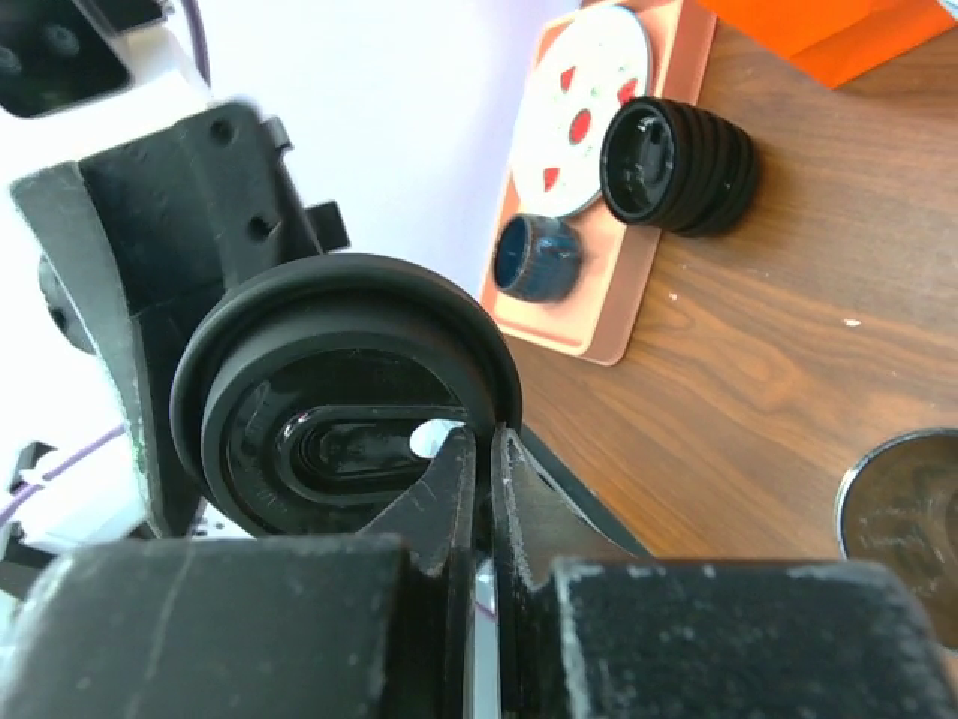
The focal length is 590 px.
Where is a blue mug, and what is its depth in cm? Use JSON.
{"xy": [536, 255], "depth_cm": 54.6}
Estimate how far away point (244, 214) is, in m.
0.180
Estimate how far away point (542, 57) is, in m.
0.660
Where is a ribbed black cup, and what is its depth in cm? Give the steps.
Position in the image: (681, 162)
Edge pixels: (600, 152), (757, 184)
Size in the image = sqrt((757 - 600)^2 + (184 - 152)^2) = 160 px
Real size: about 11.7 cm
Distance from the camera = focal length * real size / size in the image = 590 * 11.7 / 160 = 43.1 cm
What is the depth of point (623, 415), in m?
0.531
